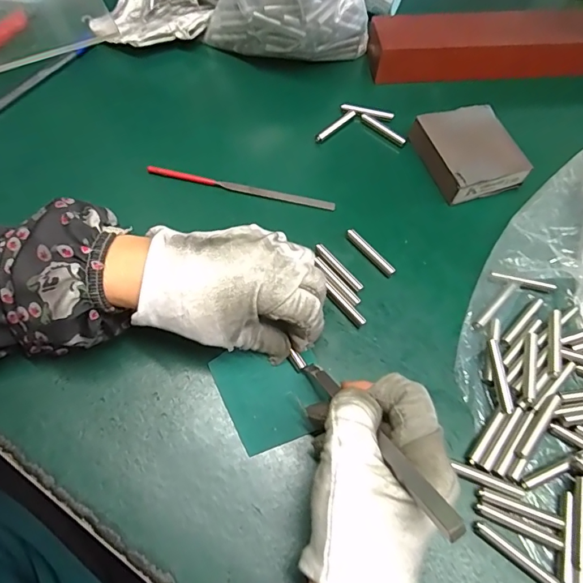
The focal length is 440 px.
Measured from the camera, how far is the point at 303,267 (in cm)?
26.8

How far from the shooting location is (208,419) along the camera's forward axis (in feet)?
0.91

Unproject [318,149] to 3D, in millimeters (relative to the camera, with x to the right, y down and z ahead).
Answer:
(29, -154, 472)

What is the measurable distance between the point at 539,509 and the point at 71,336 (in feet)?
0.96

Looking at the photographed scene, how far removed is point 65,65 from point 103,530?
1.323 feet

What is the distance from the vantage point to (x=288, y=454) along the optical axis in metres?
0.27

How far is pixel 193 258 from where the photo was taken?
9.72 inches

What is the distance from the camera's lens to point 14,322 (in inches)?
9.66

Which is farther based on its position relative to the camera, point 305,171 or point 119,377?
point 305,171

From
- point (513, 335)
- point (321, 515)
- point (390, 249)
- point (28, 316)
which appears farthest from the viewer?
point (390, 249)

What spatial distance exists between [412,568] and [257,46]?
43.2 cm

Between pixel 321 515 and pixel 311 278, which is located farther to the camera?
pixel 311 278

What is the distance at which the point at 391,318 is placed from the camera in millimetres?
314

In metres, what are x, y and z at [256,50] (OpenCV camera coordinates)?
(-0.034, -0.234, 0.423)

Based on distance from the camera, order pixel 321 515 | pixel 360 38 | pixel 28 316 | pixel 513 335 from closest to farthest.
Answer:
pixel 321 515
pixel 28 316
pixel 513 335
pixel 360 38

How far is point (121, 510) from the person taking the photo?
249 millimetres

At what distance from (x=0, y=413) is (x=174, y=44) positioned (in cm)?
36.9

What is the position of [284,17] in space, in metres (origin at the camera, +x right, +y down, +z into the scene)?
(-0.006, -0.236, 0.375)

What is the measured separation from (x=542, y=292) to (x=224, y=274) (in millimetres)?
243

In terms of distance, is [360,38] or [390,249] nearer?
[390,249]

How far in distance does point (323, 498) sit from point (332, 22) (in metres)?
0.39

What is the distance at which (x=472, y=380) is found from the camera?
0.965ft

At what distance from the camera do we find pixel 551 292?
1.076 ft
